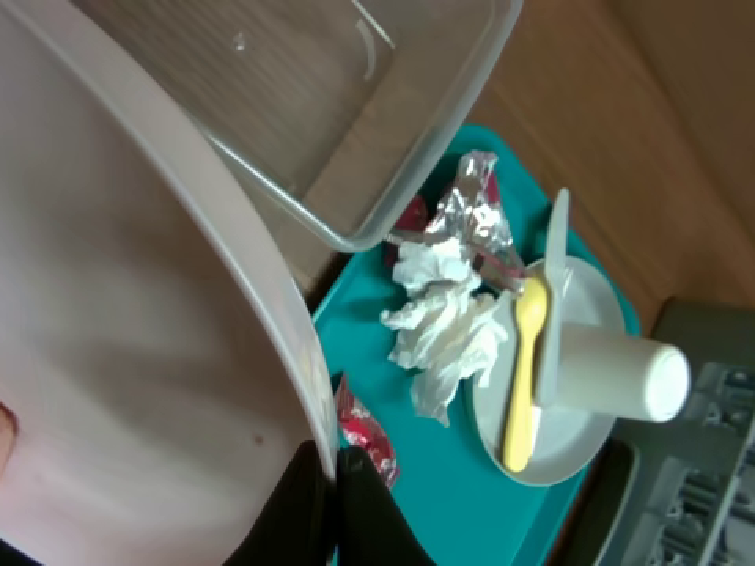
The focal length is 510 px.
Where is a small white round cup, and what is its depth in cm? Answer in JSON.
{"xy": [622, 371], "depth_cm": 37.6}
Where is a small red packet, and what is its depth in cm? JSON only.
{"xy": [359, 425], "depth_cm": 33.4}
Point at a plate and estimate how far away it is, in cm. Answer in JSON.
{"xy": [573, 433], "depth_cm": 44.5}
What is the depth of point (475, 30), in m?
0.279
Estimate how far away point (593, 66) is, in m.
0.449
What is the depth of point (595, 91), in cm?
45.2
